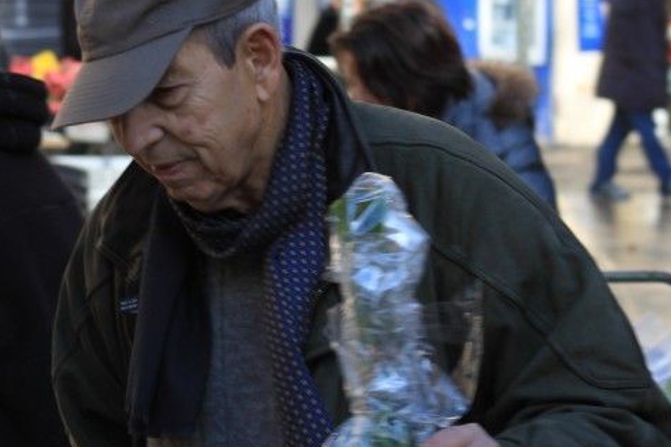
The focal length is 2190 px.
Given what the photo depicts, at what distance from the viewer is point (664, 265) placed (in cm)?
1246

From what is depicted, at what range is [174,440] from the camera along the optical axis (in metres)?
2.52

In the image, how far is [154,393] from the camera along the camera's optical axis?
2.47 meters

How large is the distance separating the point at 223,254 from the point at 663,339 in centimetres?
193

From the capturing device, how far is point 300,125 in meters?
2.54

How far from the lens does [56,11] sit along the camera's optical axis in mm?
19752

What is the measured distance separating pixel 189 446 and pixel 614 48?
45.5 feet

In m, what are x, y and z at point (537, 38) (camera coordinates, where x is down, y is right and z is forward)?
(-1.81, 1.97, 21.44)

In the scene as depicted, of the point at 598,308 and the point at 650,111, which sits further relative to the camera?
the point at 650,111

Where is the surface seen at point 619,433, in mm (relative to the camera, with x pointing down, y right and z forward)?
(228, 308, 2400)

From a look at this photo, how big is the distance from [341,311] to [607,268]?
9.81 m

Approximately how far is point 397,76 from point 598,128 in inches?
647

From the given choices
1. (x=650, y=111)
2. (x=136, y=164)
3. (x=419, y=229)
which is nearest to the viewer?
(x=419, y=229)

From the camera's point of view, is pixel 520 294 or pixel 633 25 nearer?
pixel 520 294

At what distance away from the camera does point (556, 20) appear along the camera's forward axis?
842 inches

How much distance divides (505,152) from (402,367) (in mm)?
3893

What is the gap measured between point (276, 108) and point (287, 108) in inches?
0.8

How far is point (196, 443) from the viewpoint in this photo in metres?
2.51

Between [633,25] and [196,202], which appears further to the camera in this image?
[633,25]

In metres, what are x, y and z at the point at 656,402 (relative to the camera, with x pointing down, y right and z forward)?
(0.20, 0.36, 2.47)

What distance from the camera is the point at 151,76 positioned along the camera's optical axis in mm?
2485

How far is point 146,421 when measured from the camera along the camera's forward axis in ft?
8.13

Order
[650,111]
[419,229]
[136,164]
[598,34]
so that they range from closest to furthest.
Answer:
[419,229] < [136,164] < [650,111] < [598,34]
